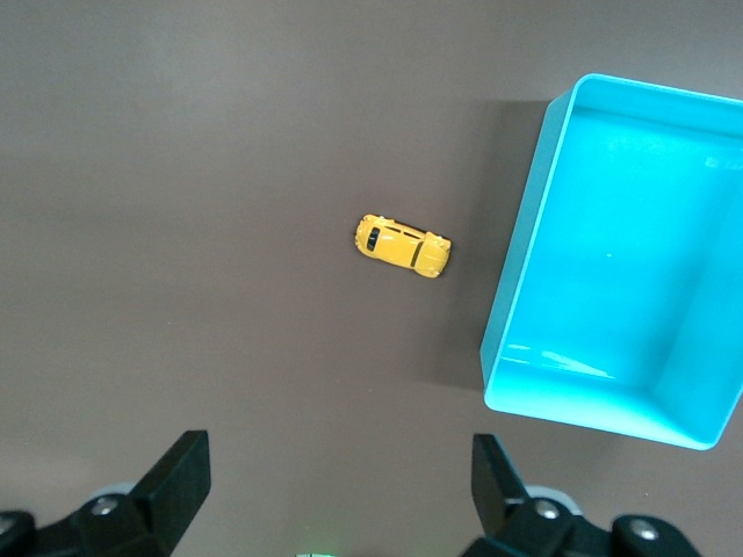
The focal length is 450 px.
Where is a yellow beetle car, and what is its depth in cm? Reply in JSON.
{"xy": [388, 240], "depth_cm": 48.6}
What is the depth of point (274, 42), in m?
0.465
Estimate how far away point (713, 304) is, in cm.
46.6
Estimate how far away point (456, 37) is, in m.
0.453
